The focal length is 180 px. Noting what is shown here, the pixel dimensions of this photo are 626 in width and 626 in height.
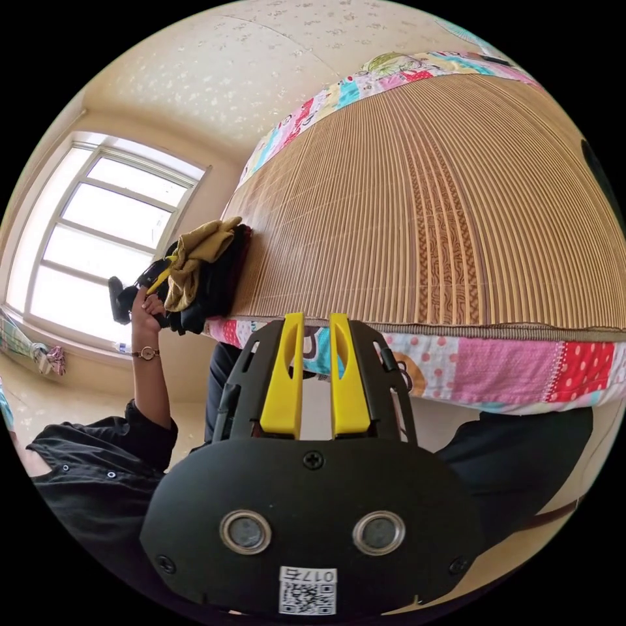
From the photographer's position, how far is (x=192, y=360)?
56.01 inches

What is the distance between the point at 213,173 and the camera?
4.271 ft

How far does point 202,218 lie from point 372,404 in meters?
1.901

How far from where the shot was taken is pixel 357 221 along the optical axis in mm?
267

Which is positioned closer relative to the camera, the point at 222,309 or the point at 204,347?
the point at 222,309

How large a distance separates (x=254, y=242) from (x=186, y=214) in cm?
140.4

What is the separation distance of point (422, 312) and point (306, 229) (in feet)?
0.925

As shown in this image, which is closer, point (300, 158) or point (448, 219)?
point (448, 219)

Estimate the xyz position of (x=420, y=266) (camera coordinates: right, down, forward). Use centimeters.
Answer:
(12.3, -6.1, 18.7)

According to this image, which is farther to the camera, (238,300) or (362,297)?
(238,300)

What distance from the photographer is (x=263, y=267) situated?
428mm

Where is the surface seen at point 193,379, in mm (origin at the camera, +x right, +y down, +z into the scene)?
(-1125, 565, 1441)

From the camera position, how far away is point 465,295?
14.5cm

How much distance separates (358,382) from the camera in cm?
7.4

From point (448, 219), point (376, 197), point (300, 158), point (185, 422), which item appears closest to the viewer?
point (448, 219)

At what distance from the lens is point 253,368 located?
0.079 metres

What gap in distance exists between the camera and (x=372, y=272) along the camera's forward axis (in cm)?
22.9

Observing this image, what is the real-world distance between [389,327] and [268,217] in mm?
501

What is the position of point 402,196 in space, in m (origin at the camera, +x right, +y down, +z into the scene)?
(0.131, -0.183, 0.219)

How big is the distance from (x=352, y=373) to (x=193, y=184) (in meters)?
2.220

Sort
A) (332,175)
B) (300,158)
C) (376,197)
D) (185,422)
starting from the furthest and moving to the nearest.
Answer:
(185,422) > (300,158) > (332,175) > (376,197)

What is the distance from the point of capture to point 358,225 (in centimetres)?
26.2
